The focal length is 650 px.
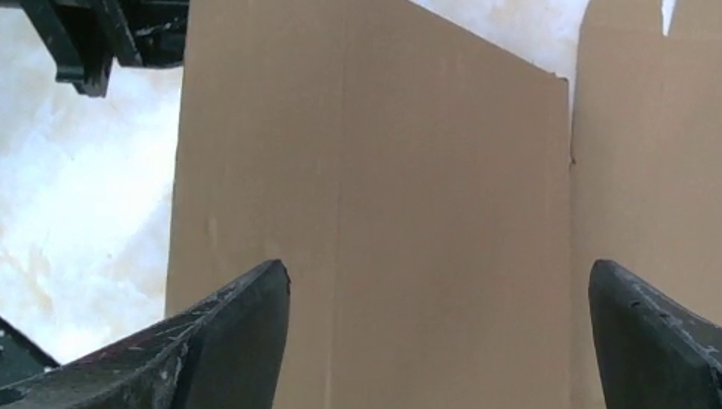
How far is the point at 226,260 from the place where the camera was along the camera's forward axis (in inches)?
8.36

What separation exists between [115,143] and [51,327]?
0.135m

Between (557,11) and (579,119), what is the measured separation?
0.082 meters

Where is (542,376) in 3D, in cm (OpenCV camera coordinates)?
(10.0, 9.5, 35.2)

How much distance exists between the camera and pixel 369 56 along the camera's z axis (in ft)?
0.865

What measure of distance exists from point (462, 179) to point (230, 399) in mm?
210

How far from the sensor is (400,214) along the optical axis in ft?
0.890

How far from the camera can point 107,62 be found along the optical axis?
0.277 metres

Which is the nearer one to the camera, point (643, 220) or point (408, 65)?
point (408, 65)

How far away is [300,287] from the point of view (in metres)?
0.230

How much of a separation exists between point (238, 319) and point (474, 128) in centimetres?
22.0

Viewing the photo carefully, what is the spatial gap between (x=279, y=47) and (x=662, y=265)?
12.08 inches

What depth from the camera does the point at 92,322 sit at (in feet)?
1.594

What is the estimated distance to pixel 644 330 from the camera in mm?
103

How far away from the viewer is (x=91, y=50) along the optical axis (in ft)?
0.877

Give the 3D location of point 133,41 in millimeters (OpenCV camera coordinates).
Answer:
(-88, -64, 269)

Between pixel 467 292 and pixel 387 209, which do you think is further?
pixel 467 292

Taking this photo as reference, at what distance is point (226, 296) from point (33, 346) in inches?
17.06

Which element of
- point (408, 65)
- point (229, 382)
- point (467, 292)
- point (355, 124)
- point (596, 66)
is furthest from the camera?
point (596, 66)

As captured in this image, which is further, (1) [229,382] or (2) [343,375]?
(2) [343,375]

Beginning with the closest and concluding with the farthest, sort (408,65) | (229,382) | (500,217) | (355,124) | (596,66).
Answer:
(229,382)
(355,124)
(408,65)
(500,217)
(596,66)

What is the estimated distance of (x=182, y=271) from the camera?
0.670ft

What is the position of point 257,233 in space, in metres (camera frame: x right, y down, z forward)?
(-0.033, 0.009, 0.221)
